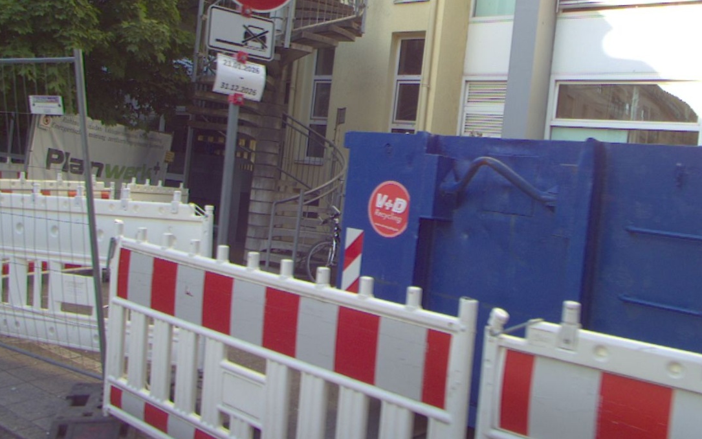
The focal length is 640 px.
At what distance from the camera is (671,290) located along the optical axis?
2.84 metres

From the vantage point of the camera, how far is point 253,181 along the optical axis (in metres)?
13.5

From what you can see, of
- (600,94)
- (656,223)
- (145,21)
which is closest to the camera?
(656,223)

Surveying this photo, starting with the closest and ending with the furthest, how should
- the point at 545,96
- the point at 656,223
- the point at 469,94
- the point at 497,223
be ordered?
the point at 656,223 < the point at 497,223 < the point at 545,96 < the point at 469,94

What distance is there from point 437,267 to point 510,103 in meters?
6.76

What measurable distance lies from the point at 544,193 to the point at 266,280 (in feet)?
19.4

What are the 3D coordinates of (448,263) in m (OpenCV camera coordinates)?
(0.57, 0.25, 3.67)

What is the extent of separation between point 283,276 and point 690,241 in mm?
6555

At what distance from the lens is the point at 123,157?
9.69 metres

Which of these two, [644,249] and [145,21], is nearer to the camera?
[644,249]

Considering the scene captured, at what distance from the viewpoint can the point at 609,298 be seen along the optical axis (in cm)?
303

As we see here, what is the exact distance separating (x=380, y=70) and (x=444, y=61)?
3.83 feet

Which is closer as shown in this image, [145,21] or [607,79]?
[145,21]

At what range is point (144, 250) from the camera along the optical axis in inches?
160

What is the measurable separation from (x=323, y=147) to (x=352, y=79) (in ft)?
4.22

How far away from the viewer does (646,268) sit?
9.57 feet

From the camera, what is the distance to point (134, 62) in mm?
9071

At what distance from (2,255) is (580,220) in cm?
396

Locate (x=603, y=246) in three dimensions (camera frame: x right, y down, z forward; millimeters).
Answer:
(1227, 125, 3060)

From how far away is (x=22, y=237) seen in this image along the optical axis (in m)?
4.58

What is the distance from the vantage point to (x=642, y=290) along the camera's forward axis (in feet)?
9.62

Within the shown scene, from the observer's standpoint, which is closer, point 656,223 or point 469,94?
point 656,223

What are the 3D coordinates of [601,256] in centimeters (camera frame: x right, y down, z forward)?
(122, 17, 307)
